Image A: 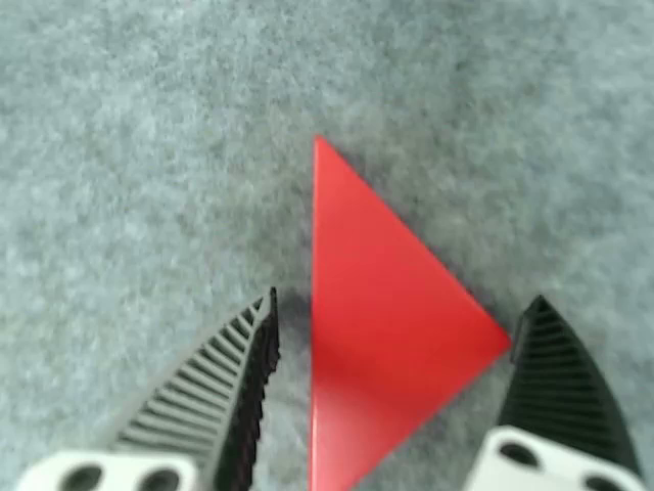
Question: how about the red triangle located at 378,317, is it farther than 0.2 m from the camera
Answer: No.

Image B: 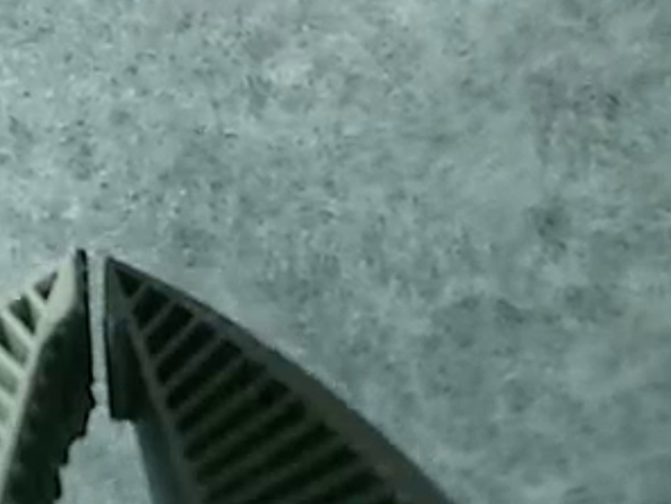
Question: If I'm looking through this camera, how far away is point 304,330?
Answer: 0.159 m.

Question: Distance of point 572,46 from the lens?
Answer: 0.167 m.

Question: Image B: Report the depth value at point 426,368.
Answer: 0.160 m.

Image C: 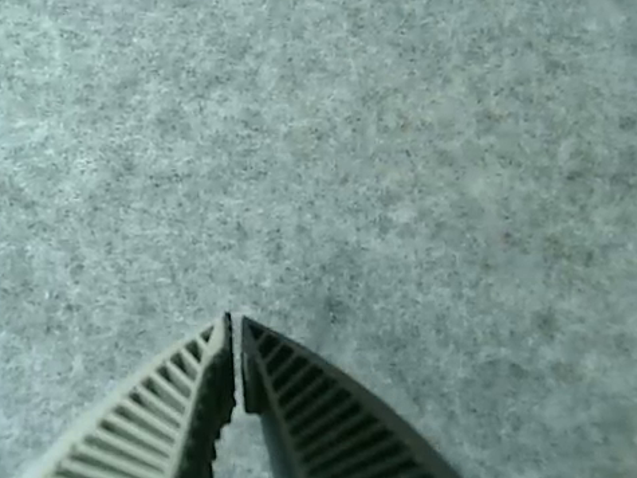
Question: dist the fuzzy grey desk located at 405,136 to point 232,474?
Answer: 0.101 m.

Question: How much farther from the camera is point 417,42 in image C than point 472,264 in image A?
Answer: 0.055 m.

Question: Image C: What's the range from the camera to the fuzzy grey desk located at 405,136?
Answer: 0.170 m.

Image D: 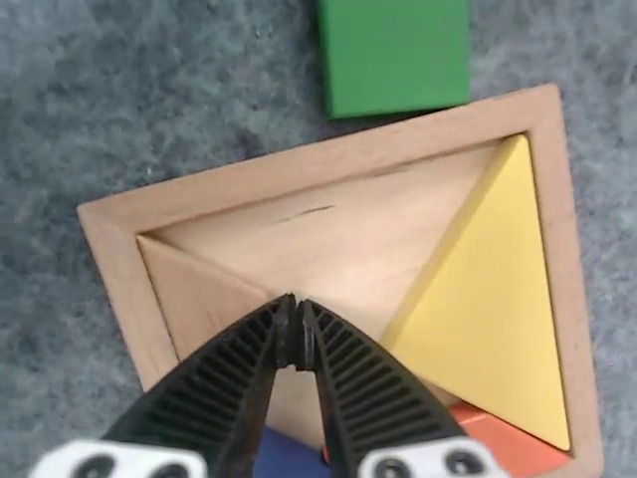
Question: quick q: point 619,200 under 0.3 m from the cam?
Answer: Yes.

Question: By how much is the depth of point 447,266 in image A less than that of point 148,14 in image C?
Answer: 0.054 m.

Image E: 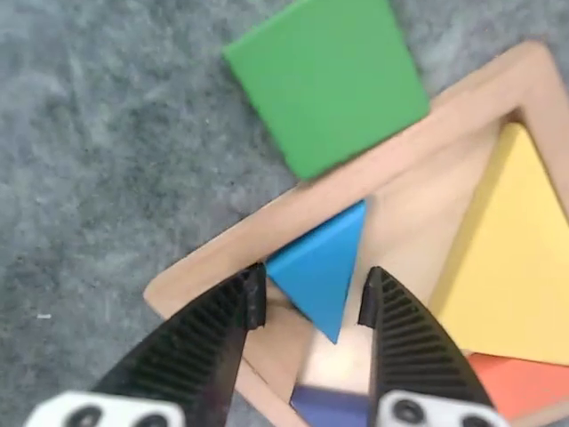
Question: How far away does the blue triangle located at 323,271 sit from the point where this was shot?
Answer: 0.116 m.

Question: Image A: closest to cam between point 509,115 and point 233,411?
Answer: Point 233,411.

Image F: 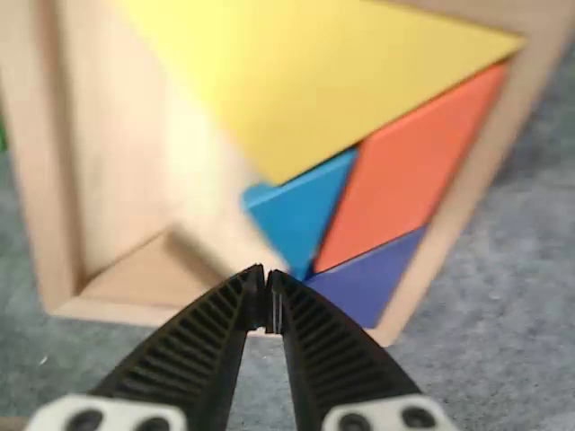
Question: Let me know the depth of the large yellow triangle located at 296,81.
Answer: 0.094 m.

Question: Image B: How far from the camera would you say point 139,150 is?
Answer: 0.160 m.

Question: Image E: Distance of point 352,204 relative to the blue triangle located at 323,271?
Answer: 0.021 m.

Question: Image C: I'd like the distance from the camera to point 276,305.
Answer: 0.158 m.

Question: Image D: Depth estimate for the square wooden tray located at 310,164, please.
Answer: 0.113 m.

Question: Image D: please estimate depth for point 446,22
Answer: 0.110 m.

